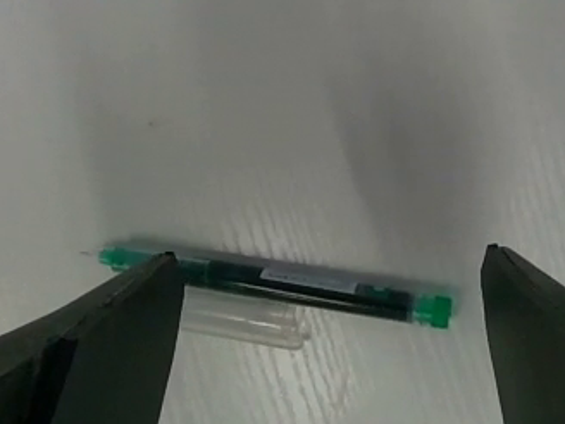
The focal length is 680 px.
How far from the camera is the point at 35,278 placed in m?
0.256

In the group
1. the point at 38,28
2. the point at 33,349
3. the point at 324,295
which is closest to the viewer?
the point at 33,349

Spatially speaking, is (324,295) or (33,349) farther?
(324,295)

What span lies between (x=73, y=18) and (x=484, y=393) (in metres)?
0.181

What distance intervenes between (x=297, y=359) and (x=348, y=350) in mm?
18

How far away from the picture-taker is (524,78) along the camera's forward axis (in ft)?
0.611

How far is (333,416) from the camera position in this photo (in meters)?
0.224

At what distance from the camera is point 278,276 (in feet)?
0.723

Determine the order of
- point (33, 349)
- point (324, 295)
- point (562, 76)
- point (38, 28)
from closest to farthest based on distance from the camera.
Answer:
point (33, 349)
point (562, 76)
point (324, 295)
point (38, 28)

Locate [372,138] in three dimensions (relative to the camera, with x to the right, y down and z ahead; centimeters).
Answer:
(2.8, -2.2, 20.4)

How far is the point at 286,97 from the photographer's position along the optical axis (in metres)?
0.212

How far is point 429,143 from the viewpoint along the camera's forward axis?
7.81 inches

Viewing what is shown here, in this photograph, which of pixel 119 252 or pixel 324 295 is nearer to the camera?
pixel 324 295

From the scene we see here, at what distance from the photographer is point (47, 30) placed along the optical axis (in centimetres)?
23.8

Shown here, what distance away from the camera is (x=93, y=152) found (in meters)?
0.239

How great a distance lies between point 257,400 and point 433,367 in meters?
0.061

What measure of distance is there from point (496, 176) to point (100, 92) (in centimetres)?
13.3

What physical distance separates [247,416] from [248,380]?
13 mm

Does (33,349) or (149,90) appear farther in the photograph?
(149,90)

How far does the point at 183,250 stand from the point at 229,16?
7.8 centimetres

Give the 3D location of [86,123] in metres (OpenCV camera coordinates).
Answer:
(-0.066, -0.030, 0.238)

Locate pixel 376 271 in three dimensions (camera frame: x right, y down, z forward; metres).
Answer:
(0.029, 0.018, 0.211)

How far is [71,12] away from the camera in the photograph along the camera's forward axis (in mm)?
234
